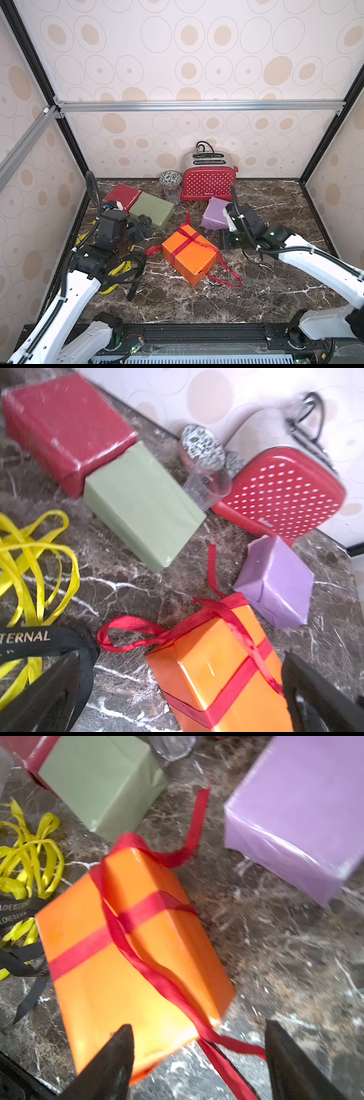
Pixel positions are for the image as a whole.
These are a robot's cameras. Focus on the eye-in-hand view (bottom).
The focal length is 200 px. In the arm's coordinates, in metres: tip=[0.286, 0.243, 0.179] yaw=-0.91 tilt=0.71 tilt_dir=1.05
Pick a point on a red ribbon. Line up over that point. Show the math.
Red ribbon: pixel (129, 919)
Where the gripper would land: (241, 987)
Error right in the image ≈ -0.084 m
Error up in the image ≈ 0.064 m
Image right, in the arm's axes = (cos(yaw), sin(yaw)) = (cos(-0.91), sin(-0.91)) = (0.614, -0.790)
Image up, in the arm's axes = (-sin(yaw), cos(yaw)) = (0.790, 0.614)
Move = error right · image right + error up · image up = -0.084 · (0.614, -0.790) + 0.064 · (0.790, 0.614) = (-0.001, 0.106) m
Target = tip + move = (0.286, 0.243) + (-0.001, 0.106) = (0.285, 0.349) m
Length of the move = √((-0.001)² + 0.106²) = 0.106 m
Lined up before moving (within 0.02 m)? 0.106 ≥ 0.02, so no
